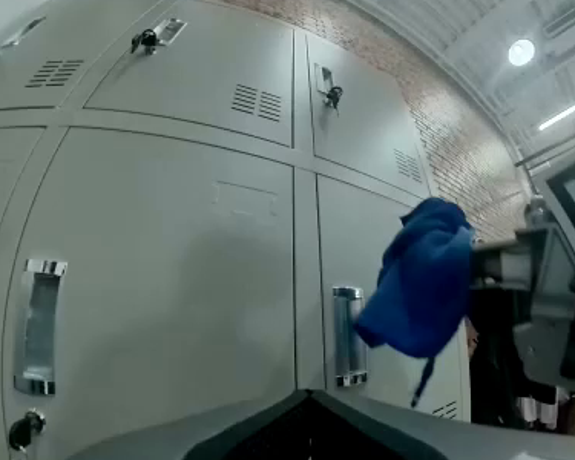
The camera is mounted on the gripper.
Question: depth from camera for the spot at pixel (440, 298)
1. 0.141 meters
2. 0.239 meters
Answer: 1. 0.141 meters

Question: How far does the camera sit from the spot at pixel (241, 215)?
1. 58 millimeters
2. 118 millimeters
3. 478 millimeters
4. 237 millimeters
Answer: 4. 237 millimeters

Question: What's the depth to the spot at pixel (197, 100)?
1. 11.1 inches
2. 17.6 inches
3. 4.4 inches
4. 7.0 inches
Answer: 1. 11.1 inches

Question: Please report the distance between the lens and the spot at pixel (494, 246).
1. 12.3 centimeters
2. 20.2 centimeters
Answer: 1. 12.3 centimeters

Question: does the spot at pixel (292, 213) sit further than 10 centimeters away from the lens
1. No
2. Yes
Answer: 2. Yes

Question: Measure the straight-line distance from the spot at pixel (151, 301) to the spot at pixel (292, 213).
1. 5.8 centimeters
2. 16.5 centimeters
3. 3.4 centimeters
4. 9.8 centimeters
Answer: 2. 16.5 centimeters

